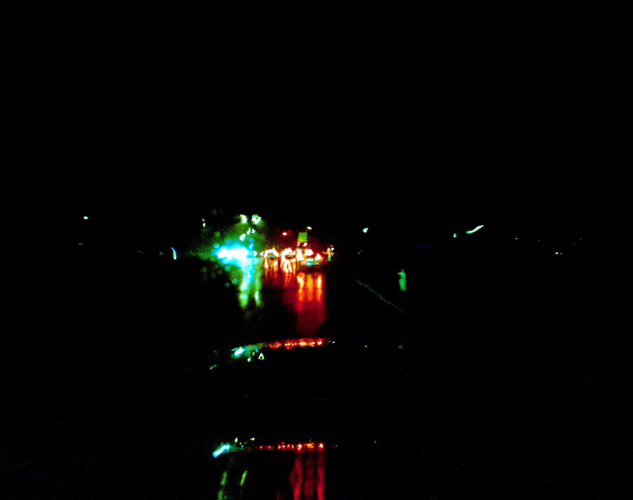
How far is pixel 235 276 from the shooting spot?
527 inches

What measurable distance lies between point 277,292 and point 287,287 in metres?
1.21

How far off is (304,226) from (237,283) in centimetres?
5742

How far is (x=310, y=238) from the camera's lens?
224ft

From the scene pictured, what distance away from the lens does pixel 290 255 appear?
137 ft

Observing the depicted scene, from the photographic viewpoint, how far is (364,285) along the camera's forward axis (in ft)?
32.2

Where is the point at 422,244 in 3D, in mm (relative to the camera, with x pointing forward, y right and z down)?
(13035, 5575, -227)

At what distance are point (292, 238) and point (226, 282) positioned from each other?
56.6 meters

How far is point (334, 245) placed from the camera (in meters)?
70.1

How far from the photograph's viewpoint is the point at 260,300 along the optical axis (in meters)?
7.04

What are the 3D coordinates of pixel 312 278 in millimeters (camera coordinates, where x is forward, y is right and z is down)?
(16630, -588, 2044)

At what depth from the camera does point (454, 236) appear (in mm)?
9850

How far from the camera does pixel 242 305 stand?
646 cm

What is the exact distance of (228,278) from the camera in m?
12.7

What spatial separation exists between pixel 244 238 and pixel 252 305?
56666 mm

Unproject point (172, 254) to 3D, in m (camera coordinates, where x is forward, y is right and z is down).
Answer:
(59.79, -37.48, 1.44)

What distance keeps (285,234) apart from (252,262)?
11.8m
